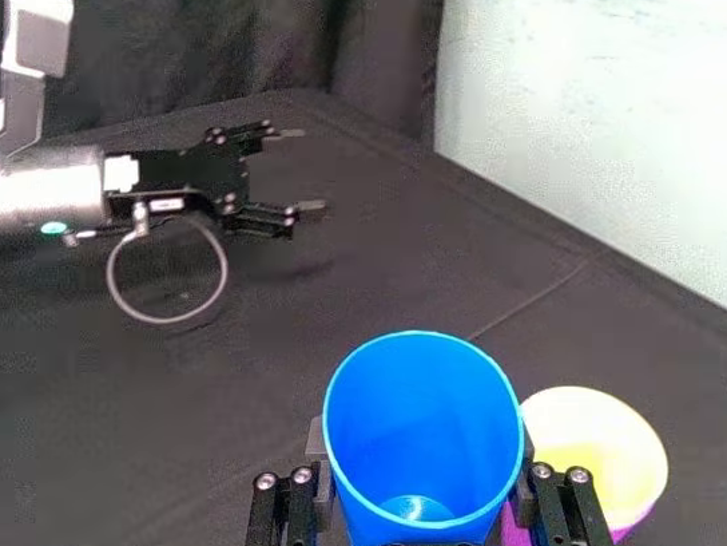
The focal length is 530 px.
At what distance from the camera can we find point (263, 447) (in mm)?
333

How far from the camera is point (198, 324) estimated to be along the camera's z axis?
424 mm

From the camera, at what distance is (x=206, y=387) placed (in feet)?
1.222

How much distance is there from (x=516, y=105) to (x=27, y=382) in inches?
31.22

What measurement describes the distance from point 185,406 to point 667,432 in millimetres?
321

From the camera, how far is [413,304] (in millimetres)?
440

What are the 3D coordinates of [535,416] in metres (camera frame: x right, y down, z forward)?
(0.078, 0.065, 0.235)

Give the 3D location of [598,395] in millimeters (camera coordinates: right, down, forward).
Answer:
(111, 58, 243)

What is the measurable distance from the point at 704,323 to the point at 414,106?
633mm

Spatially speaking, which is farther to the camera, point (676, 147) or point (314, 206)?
point (676, 147)

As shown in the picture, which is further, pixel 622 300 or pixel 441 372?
pixel 622 300

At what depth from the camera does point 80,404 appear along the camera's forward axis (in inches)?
14.23

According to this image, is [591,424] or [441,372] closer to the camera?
[441,372]

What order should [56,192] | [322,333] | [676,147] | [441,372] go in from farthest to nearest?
[676,147], [322,333], [56,192], [441,372]

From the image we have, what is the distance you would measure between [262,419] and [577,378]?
223mm

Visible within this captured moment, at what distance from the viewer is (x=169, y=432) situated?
1.127 ft

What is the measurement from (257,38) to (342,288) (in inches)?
20.31

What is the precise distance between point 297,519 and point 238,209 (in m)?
0.263

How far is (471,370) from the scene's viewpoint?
17.2 centimetres

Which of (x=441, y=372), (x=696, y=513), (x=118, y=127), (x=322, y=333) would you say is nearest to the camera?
(x=441, y=372)

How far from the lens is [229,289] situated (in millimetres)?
458

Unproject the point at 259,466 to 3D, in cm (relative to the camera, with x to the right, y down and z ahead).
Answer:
(-6.3, 11.8, 32.3)

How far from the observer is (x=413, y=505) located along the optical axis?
0.683 ft
